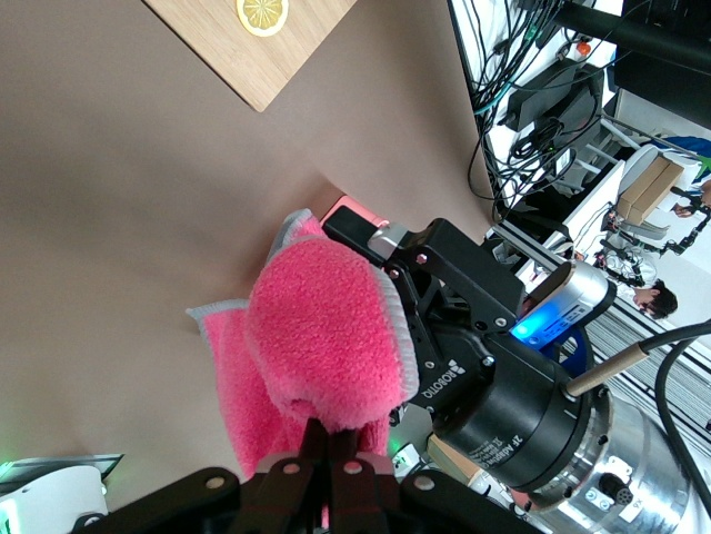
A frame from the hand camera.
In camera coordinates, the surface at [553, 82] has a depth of 91.2 cm.
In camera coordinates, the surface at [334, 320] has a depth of 14.6 cm.
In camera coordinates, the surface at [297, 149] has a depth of 61.2 cm.
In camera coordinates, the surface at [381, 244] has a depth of 23.6 cm.
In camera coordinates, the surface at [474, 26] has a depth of 69.2 cm.
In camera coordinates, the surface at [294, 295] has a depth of 15.3 cm.
